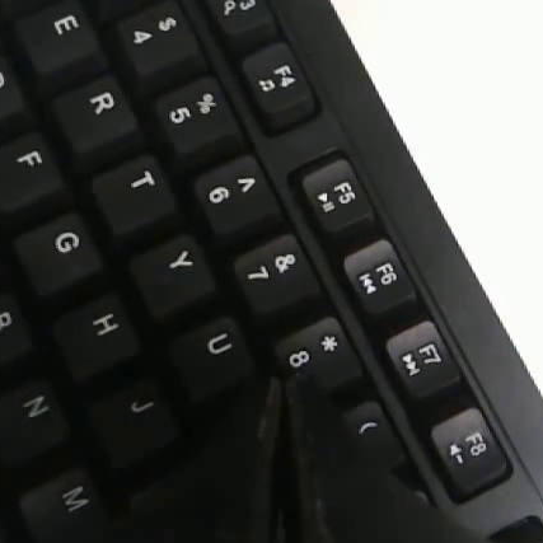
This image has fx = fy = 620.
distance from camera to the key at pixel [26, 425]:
12 centimetres
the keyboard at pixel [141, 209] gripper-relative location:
3 centimetres left; 4 centimetres up; 3 centimetres forward
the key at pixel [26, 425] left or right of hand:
Left
